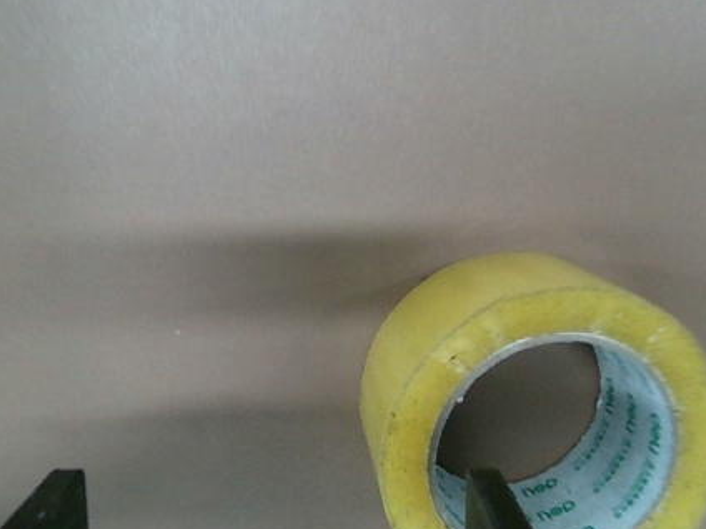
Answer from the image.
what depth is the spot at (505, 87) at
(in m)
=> 0.22
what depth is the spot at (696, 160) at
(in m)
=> 0.24
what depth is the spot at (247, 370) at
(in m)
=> 0.23
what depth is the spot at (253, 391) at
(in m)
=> 0.23
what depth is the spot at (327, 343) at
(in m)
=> 0.23
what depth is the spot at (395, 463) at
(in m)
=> 0.19
